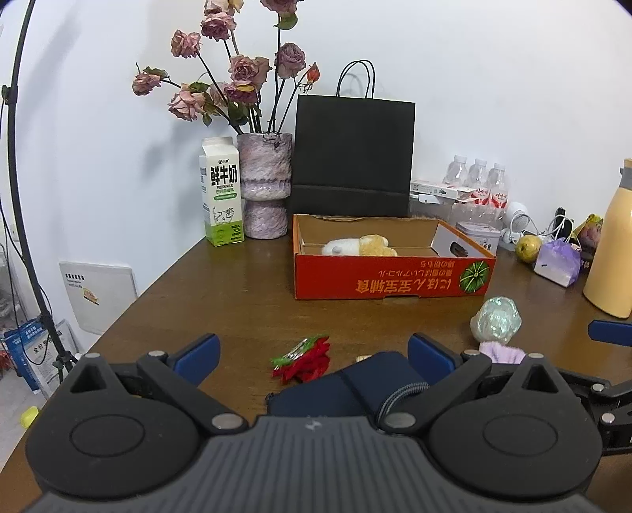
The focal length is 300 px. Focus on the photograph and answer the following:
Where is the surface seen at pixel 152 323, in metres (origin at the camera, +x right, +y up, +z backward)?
(-0.220, -0.083, -0.353)

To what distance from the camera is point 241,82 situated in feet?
1.481

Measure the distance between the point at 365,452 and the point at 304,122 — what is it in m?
0.622

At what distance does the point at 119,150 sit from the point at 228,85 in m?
0.501

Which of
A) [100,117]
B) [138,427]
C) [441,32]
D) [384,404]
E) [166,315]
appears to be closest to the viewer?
[138,427]

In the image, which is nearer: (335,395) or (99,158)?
(335,395)

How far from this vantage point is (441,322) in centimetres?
37.9

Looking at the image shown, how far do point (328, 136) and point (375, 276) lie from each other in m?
0.335

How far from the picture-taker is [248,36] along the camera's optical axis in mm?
578

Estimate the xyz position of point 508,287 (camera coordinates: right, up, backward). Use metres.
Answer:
(0.374, -0.047, -0.477)

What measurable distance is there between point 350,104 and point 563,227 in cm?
72.8

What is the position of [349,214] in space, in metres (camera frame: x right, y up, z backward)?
(0.078, 0.106, -0.636)

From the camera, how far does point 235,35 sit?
57.6cm

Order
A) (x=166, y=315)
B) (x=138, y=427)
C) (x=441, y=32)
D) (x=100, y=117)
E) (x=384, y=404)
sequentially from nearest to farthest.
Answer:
1. (x=138, y=427)
2. (x=384, y=404)
3. (x=166, y=315)
4. (x=441, y=32)
5. (x=100, y=117)

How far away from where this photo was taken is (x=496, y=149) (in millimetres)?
648

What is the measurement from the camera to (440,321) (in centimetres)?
38.2

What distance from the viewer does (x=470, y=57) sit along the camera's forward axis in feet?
1.823

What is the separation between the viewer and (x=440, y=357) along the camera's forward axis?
109 mm

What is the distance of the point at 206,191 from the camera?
1.884 ft

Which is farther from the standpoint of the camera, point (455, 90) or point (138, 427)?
point (455, 90)

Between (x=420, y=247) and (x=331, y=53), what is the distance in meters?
0.525

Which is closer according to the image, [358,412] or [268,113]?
[358,412]

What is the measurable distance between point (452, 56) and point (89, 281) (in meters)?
1.399
